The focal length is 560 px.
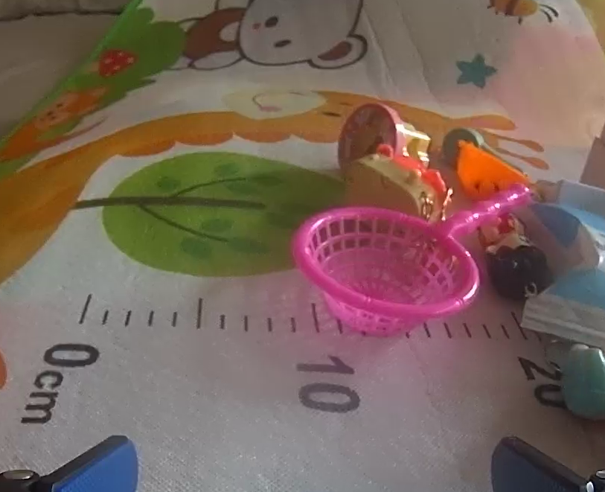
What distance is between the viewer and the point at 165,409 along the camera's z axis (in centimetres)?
18.8

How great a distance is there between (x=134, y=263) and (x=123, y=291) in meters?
0.022

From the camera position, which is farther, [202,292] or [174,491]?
[202,292]

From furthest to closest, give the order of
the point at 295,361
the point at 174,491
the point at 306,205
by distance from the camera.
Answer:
1. the point at 306,205
2. the point at 295,361
3. the point at 174,491

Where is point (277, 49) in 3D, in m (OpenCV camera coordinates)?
(-0.031, -0.250, 0.678)

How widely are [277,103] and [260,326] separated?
0.301m

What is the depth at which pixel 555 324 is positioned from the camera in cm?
22.5

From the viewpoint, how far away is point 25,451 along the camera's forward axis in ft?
0.533

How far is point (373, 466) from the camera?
0.179 m

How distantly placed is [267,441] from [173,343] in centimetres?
6.0

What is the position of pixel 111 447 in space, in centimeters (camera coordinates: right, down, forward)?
(-4.5, 4.6, 11.7)

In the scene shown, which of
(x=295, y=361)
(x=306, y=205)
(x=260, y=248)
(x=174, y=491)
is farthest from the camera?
(x=306, y=205)

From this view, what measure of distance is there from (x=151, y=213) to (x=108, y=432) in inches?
5.97

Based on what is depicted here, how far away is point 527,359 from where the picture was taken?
0.236 metres

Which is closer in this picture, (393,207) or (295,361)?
(295,361)

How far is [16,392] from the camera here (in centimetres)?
18.4

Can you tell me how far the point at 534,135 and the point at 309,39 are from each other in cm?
30.7

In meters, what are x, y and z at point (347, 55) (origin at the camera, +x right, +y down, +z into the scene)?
(0.053, -0.231, 0.645)

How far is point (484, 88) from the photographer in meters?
0.575

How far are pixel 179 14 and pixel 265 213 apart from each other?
0.554 m

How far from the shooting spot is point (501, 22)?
577 mm

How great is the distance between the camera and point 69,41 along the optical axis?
878 millimetres

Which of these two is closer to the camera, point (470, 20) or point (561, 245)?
point (561, 245)
